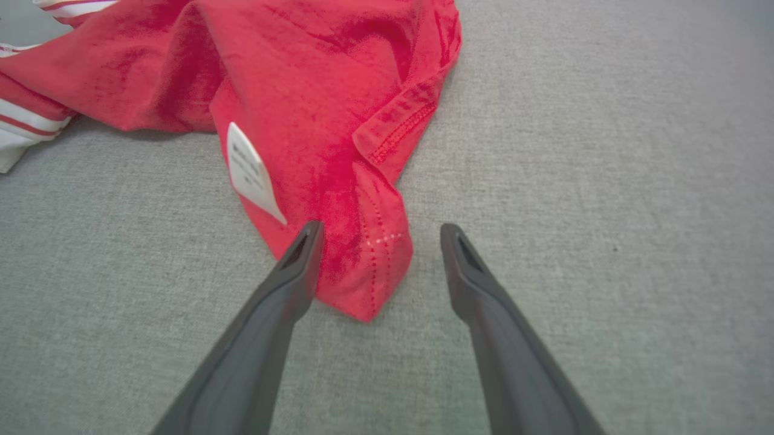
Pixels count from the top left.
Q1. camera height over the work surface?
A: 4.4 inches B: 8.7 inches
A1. A: 4.4 inches

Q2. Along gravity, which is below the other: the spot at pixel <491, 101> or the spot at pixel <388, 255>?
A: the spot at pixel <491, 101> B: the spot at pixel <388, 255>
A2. A: the spot at pixel <491, 101>

